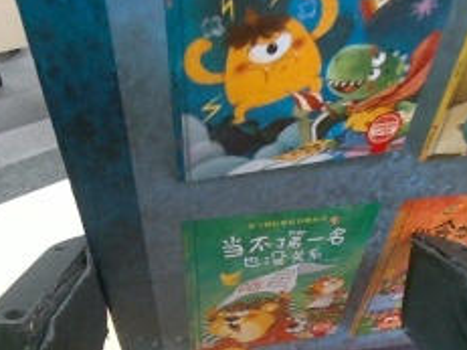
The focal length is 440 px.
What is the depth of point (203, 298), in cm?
9.6
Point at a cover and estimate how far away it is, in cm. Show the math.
Pixel: (302, 69)
Edge pixels: (176, 86), (421, 86)
Size in the image = 421 - 176 = 245 px
Real size ~ 3.9 cm
Depth = focal length * real size / size in the image = 440 * 3.9 / 245 = 7.0 cm
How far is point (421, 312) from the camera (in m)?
0.090
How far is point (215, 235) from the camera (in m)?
0.084
